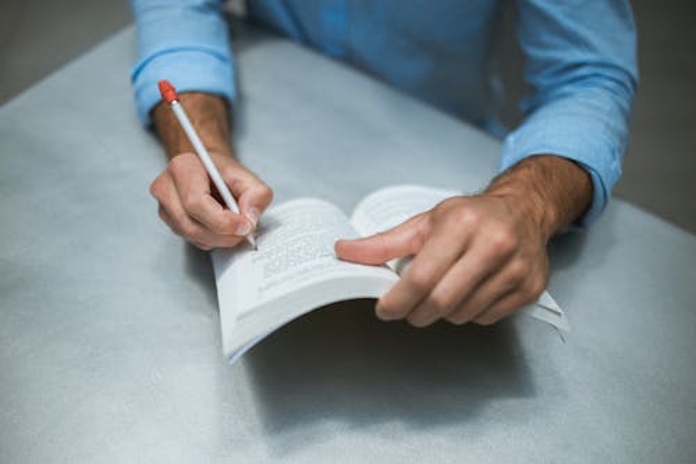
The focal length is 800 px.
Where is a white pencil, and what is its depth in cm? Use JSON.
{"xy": [201, 151], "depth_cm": 61.6}
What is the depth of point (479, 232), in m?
0.548
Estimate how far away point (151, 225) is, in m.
0.692
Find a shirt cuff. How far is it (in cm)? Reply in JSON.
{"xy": [571, 148], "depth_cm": 69.3}
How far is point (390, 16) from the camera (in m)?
0.904
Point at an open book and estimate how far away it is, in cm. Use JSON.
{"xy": [316, 266], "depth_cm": 54.3}
